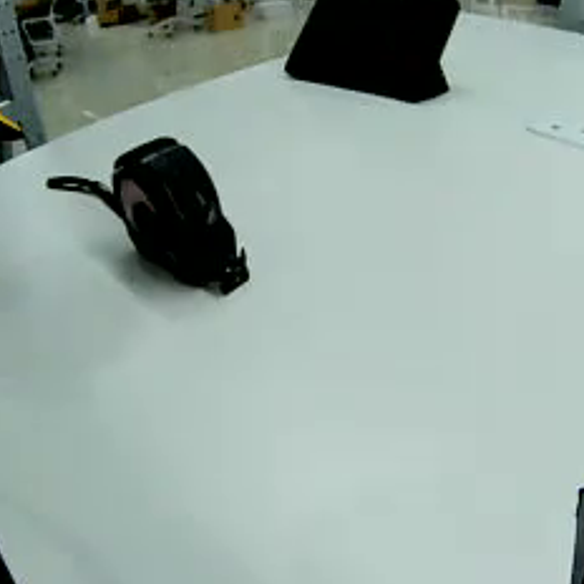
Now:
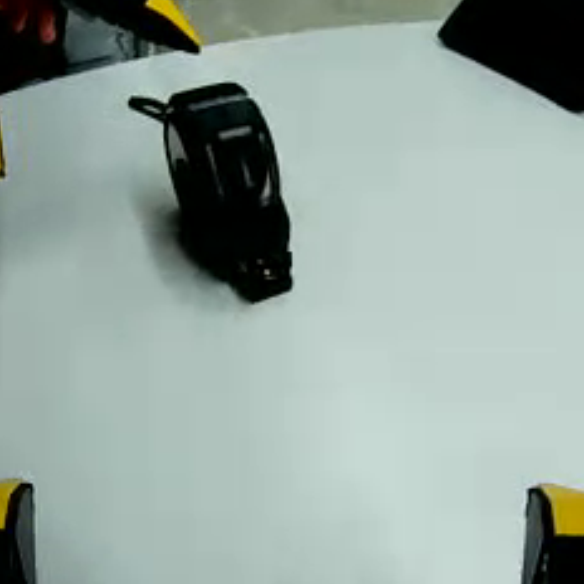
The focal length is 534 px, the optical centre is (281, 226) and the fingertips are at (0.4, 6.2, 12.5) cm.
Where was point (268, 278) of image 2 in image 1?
[231, 273]
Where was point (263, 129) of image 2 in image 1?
[199, 165]
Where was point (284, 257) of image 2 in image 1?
[239, 256]
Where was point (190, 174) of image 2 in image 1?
[152, 212]
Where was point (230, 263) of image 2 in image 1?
[199, 270]
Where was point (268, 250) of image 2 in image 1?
[225, 254]
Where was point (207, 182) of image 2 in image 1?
[170, 213]
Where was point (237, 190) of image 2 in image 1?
[194, 212]
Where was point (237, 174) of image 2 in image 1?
[193, 201]
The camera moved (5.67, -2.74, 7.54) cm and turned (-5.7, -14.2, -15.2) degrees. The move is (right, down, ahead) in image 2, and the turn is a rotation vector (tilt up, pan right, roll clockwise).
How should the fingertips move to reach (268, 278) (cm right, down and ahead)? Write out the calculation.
Same point in image 1: (231, 273)
Lens distortion: small
Without the rotation = (231, 273) rotated by (5.7, 14.2, 15.2) degrees = (359, 223)
Parallax in x = 359 - 268 = 91 px
Pixels from centre = 359 - 281 = 78 px
Depth = (focal length * move right - pixels from centre * move ahead) / parallax = (534 * 5.67 - 78 * 7.54) / 91 = (3027.78 - 588.12) / 91 = 2439.66 / 91 = 26.8 cm
Right of the camera = (x - centre x) * depth / focal length = (268 - 281) * 26.8 / 534 = -0.7 cm
Down from the camera = (y - centre y) * depth / focal length = (278 - 226) * 26.8 / 534 = 2.6 cm
Offset = (right, down, depth) - fingertips = (-0.7, 2.6, 26.8) - (0.4, 6.2, 12.5) = (-1.1, -3.6, 14.3) cm
If I closed now, would that point be between the fingertips? no
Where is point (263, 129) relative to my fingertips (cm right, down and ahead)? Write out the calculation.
Same point in image 1: (199, 165)
Lens distortion: small
Without the rotation = (199, 165) rotated by (5.7, 14.2, 15.2) degrees = (357, 109)
Parallax in x = 357 - 263 = 94 px
Pixels from centre = 357 - 281 = 76 px
Depth = (focal length * move right - pixels from centre * move ahead) / parallax = (534 * 5.67 - 76 * 7.54) / 94 = (3027.78 - 573.04) / 94 = 2454.74 / 94 = 26.1 cm
Right of the camera = (x - centre x) * depth / focal length = (263 - 281) * 26.1 / 534 = -0.9 cm
Down from the camera = (y - centre y) * depth / focal length = (129 - 226) * 26.1 / 534 = -4.7 cm
Offset = (right, down, depth) - fingertips = (-0.9, -4.7, 26.1) - (0.4, 6.2, 12.5) = (-1.3, -10.9, 13.6) cm
If I closed now, would that point be between the fingertips? no
